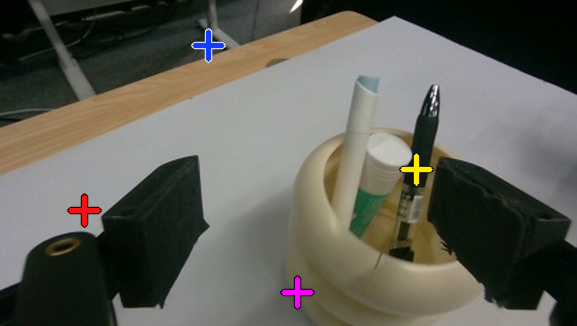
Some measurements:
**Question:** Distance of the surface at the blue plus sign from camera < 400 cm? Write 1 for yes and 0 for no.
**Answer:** 1

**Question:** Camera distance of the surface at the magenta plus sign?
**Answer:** 18.3 cm

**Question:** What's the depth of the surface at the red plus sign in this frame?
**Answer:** 23.2 cm

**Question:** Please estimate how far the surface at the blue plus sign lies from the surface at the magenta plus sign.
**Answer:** 171.8 cm

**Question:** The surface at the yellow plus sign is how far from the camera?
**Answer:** 15.7 cm

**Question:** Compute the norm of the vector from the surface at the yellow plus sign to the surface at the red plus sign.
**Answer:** 24.4 cm

